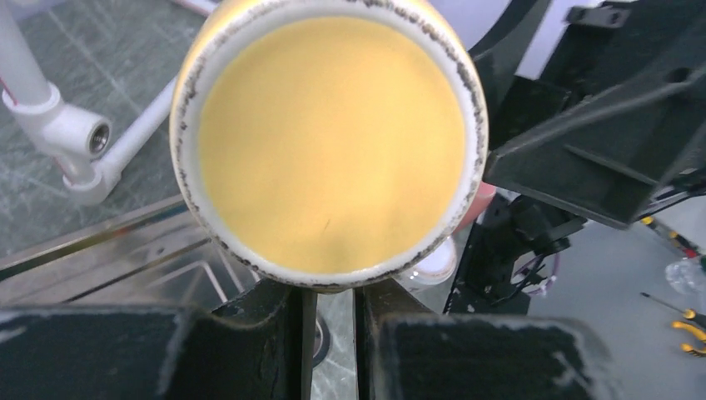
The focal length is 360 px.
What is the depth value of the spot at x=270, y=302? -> 8.1 centimetres
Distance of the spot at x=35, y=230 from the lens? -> 37.7 centimetres
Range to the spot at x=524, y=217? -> 48.5 centimetres
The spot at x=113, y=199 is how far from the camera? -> 42.0 centimetres
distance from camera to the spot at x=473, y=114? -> 6.6 centimetres
